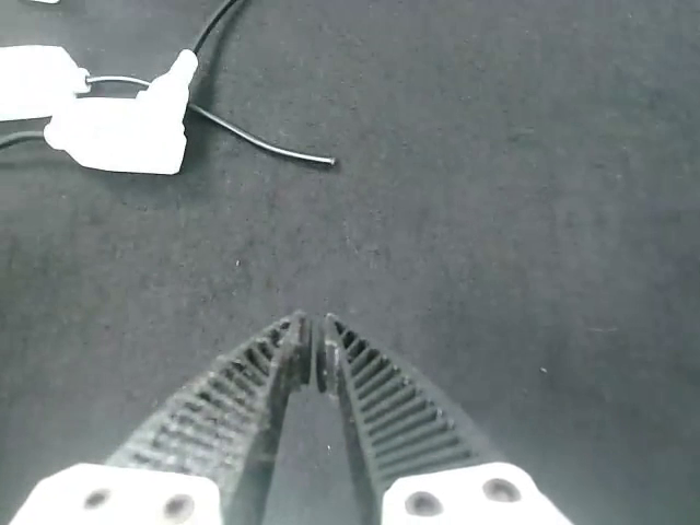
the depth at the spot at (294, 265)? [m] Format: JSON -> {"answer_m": 0.202}
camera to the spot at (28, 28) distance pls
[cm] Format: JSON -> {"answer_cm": 25.2}
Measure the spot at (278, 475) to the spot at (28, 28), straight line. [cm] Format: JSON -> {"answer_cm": 24.8}
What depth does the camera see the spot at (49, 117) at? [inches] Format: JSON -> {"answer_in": 9.2}
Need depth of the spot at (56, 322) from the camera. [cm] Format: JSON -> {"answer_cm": 20.2}
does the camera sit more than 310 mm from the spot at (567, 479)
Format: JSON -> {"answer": false}
